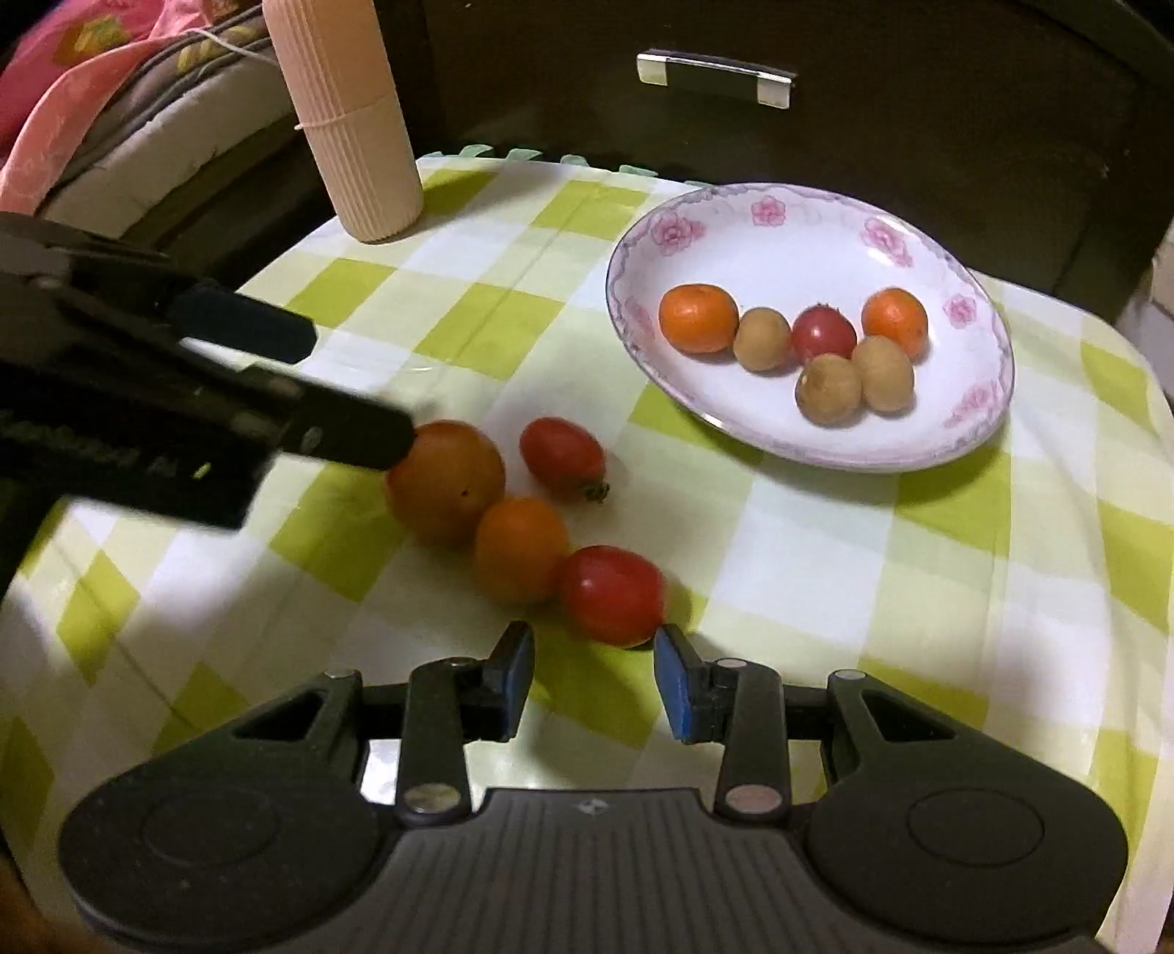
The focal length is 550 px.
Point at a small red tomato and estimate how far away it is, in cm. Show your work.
Location: (609, 591)
Opposite edges: (559, 580), (665, 610)
Apparent size = √((665 - 559)² + (610 - 580)²) = 110 px
Actual size ≈ 3.3 cm
Depth = focal length × actual size / apparent size = 550 × 3.3 / 110 = 16.5 cm
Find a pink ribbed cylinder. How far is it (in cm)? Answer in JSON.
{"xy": [365, 190], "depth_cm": 26.1}
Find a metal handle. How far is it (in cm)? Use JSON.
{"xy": [682, 71], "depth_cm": 22.8}
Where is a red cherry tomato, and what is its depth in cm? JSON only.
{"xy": [821, 329], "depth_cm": 19.8}
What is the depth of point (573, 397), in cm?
22.7
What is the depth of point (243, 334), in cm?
14.8
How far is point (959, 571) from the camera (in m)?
0.172
